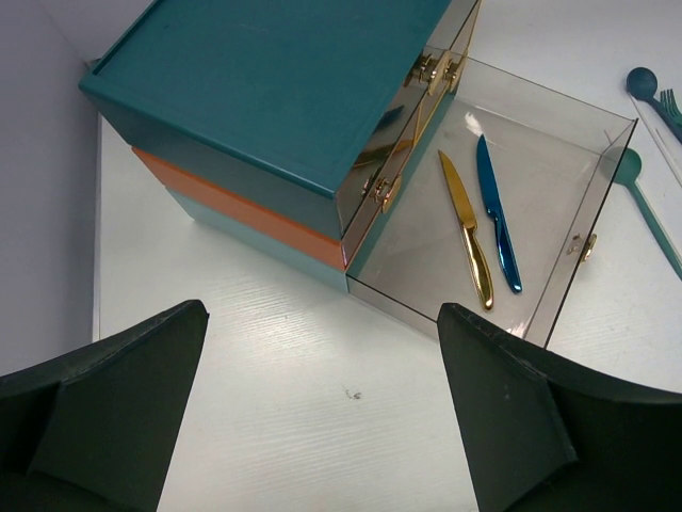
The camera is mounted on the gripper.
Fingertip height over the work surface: 32.5cm.
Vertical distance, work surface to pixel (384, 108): 23.6cm.
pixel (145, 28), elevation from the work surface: 23.7cm.
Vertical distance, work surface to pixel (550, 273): 0.0cm.
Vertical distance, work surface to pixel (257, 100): 23.7cm.
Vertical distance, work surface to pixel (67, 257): 2.0cm.
